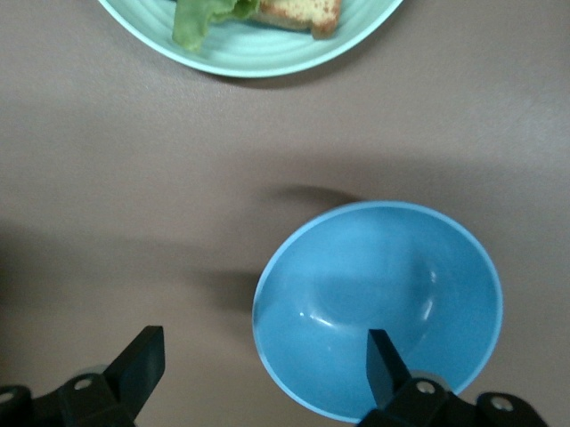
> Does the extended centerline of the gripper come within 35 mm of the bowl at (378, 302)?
No.
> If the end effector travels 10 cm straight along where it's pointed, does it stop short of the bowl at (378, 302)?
No.
